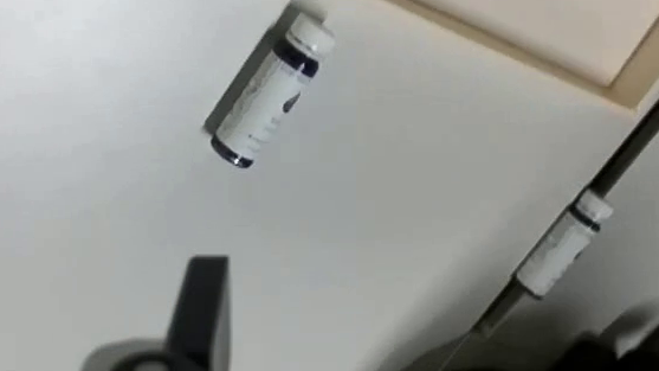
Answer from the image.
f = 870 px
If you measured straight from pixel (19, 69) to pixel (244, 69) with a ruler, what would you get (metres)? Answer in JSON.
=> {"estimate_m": 0.103}
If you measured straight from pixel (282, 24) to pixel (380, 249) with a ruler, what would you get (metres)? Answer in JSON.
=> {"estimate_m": 0.164}
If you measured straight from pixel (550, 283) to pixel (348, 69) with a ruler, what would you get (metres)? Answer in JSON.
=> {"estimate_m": 0.229}
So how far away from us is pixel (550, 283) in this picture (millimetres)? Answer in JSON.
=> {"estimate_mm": 578}
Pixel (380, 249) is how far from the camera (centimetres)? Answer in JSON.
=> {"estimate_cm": 51.8}
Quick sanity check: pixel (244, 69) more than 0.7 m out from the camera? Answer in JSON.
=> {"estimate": false}
